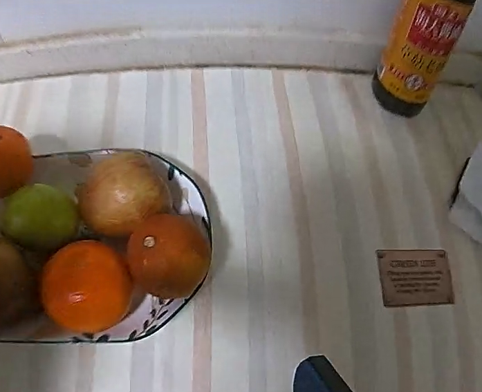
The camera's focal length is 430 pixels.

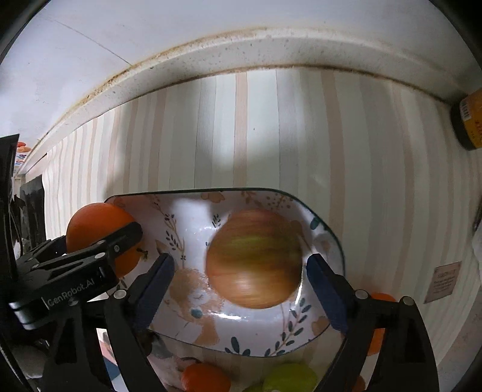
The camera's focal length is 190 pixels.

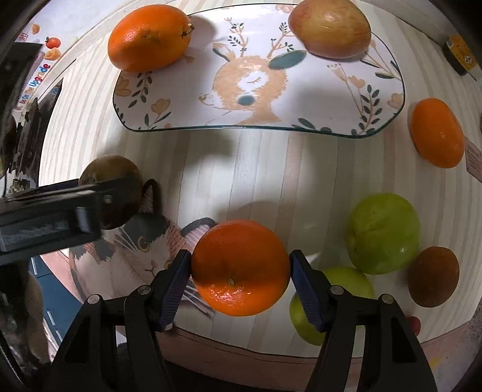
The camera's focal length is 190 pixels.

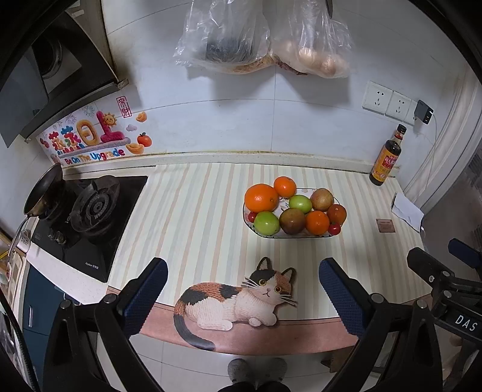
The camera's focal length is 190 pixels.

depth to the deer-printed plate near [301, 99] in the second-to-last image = 12.3 centimetres
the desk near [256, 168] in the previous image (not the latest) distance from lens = 14.2 centimetres
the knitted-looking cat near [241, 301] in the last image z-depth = 37.6 centimetres
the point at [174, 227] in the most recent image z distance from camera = 49.7 centimetres
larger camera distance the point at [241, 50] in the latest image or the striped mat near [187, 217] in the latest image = the striped mat near [187, 217] in the latest image
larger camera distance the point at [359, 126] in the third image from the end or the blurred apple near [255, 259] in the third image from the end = the point at [359, 126] in the third image from the end
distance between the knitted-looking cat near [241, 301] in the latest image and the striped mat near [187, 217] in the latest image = 27.6 centimetres
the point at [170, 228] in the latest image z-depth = 49.5 centimetres
